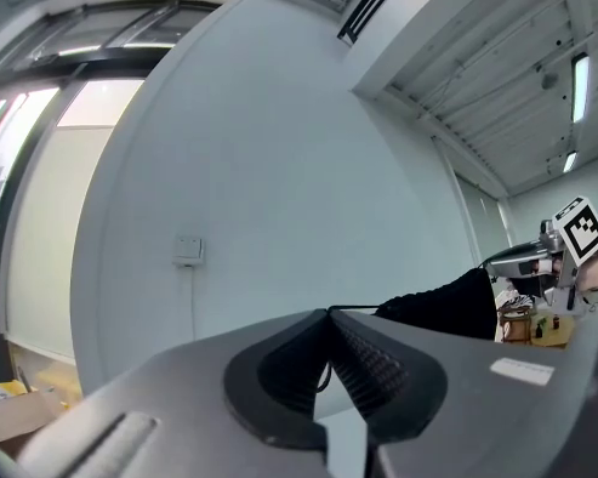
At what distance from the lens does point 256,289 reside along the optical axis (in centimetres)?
55.8

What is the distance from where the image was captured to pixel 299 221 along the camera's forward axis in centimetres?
65.9

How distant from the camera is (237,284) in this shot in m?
0.542

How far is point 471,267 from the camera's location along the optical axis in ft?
3.685

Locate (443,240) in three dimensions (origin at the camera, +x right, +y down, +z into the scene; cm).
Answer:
(96.9, 3.4, 100.8)

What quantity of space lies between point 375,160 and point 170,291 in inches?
42.90

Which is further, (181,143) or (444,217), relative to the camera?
(444,217)

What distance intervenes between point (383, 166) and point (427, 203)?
43.5 cm

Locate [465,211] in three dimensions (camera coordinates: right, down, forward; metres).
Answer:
(1.504, -0.216, 1.242)

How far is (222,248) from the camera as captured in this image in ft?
1.805

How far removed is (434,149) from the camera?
137.5cm

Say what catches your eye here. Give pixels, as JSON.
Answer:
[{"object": "bag", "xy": [454, 305]}]

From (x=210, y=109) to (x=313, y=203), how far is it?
1.935 feet

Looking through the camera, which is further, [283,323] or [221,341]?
[283,323]

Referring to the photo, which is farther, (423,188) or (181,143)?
(423,188)

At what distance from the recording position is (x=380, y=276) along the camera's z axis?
2.406ft

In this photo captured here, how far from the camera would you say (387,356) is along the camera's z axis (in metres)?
0.056

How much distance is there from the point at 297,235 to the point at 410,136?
1376mm
